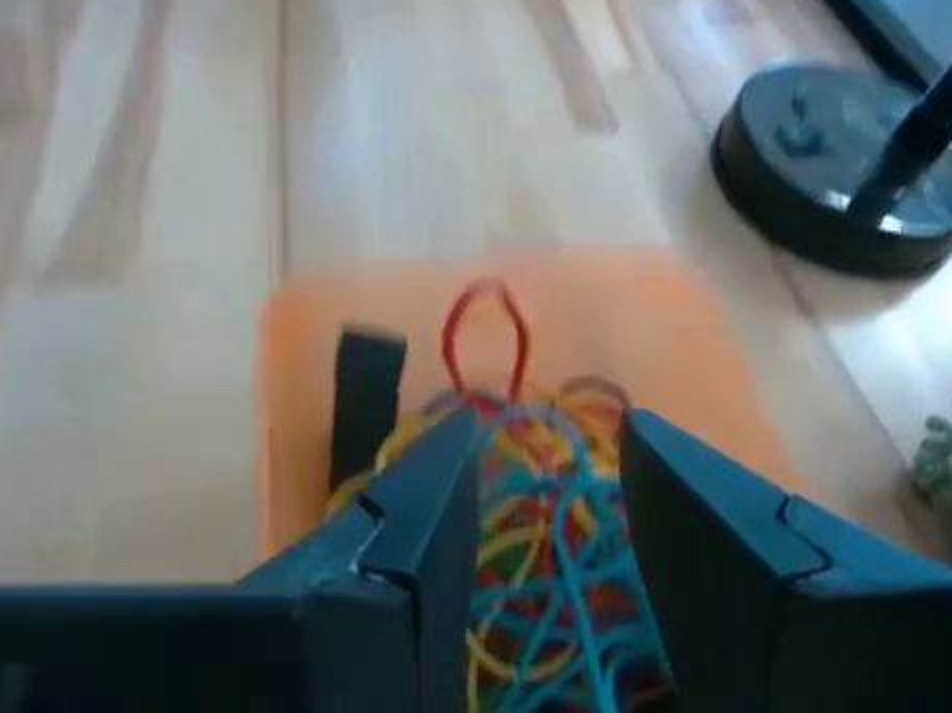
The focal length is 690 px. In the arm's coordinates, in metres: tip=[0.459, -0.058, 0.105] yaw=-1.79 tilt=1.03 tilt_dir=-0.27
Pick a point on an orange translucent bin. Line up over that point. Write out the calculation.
Orange translucent bin: at (627, 324)
Where the gripper would land: (519, 588)
Error right in the image ≈ 0.051 m
Error up in the image ≈ 0.118 m
Image right, in the arm's axes = (cos(yaw), sin(yaw)) = (cos(-1.79), sin(-1.79)) = (-0.217, -0.976)
Image up, in the arm's axes = (-sin(yaw), cos(yaw)) = (0.976, -0.217)
Move = error right × image right + error up × image up = 0.051 × (-0.217, -0.976) + 0.118 × (0.976, -0.217) = (0.104, -0.075) m
New position = tip + move = (0.459, -0.058) + (0.104, -0.075) = (0.563, -0.133) m
Distance to move = √(0.104² + (-0.075)²) = 0.128 m
Lined up before moving (within 0.02 m)? 0.128 ≥ 0.02, so no
